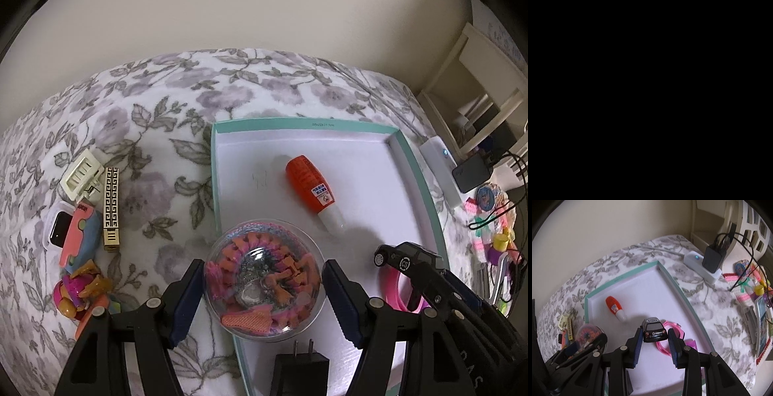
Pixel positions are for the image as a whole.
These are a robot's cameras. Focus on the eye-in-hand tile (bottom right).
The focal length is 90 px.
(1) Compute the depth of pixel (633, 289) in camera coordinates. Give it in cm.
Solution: Pixel (633, 289) sits 23.0 cm from the camera.
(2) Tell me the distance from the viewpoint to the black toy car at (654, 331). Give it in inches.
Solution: From the viewpoint of this photo, the black toy car at (654, 331) is 4.4 in away.
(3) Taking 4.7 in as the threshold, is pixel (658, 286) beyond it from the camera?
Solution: Yes
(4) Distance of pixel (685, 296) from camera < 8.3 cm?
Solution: No
